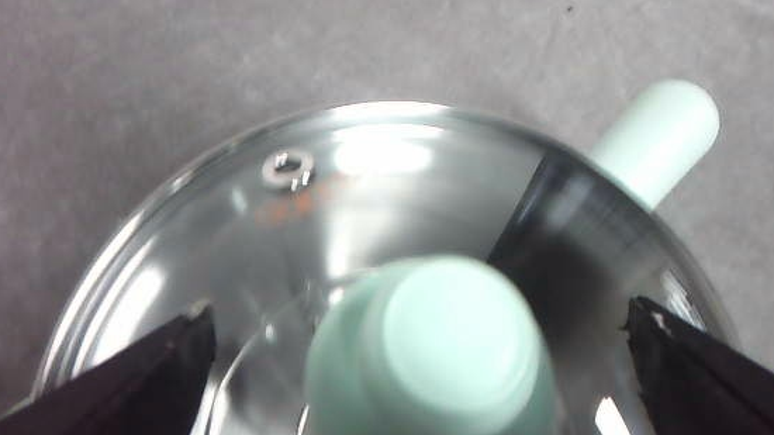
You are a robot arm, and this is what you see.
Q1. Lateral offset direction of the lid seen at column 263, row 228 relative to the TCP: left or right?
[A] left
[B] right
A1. A

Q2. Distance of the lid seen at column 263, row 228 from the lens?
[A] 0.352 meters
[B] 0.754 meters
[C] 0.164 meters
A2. C

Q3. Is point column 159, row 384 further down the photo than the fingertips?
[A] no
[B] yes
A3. B

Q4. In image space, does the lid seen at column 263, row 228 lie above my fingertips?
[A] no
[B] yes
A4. B

